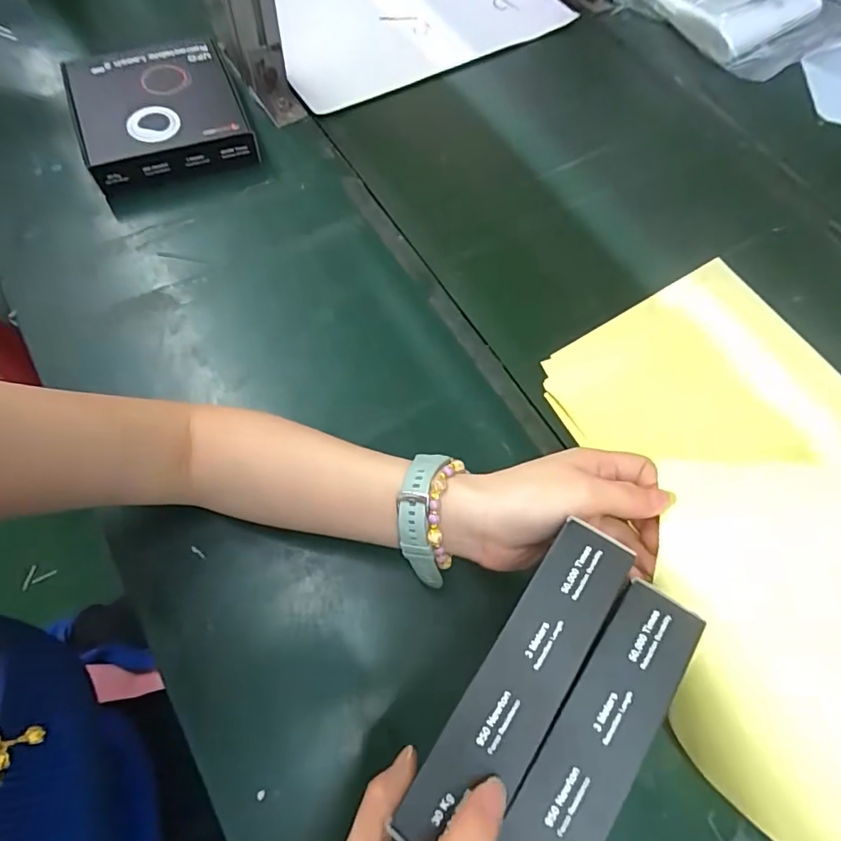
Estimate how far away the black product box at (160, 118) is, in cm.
53.1
